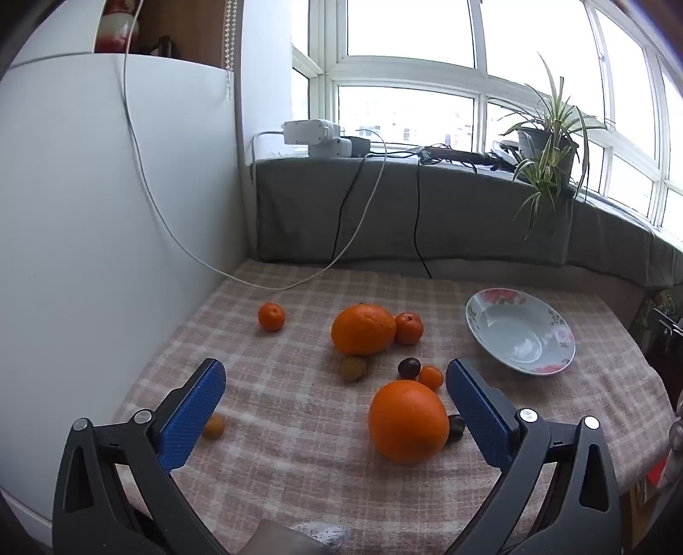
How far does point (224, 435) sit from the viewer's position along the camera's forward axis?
204 mm

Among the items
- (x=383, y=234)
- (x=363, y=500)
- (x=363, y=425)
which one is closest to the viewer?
(x=363, y=500)

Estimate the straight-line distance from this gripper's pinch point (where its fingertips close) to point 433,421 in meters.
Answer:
0.10

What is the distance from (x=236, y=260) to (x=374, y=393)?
37.2 cm

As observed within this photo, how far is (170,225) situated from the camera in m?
0.30

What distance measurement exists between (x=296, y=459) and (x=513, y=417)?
193 mm

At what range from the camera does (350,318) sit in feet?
0.92

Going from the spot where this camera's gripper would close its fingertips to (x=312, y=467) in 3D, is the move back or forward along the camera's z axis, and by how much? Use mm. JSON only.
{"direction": "forward", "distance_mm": 54}

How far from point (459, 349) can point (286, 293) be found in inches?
10.69

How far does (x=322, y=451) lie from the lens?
198 millimetres

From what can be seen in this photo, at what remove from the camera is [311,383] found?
0.878 ft

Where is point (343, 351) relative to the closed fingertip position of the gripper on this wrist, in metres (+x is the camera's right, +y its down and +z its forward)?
(0.007, 0.040, 0.156)

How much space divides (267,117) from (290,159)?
17.2cm

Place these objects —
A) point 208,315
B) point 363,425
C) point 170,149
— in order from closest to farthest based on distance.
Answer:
point 363,425
point 170,149
point 208,315

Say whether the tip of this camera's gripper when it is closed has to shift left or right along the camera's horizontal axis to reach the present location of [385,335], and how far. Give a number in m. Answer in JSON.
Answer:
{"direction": "right", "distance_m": 0.052}

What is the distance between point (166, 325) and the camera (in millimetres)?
309

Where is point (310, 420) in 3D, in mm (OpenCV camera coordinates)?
(-26, 131, 227)

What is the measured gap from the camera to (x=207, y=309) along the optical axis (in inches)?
14.66

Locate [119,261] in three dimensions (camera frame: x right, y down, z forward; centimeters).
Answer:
(-24.5, -2.6, 22.1)

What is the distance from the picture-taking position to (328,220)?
0.48m

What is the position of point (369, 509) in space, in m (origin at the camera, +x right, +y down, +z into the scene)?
(0.025, 0.178, 0.150)

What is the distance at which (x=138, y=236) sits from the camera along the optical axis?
0.25 metres

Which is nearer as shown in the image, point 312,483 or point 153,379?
point 312,483

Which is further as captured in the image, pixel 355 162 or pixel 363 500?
pixel 355 162

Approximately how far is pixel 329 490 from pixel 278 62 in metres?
0.81

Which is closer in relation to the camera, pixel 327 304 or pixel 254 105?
pixel 327 304

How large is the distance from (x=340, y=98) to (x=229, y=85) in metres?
0.84
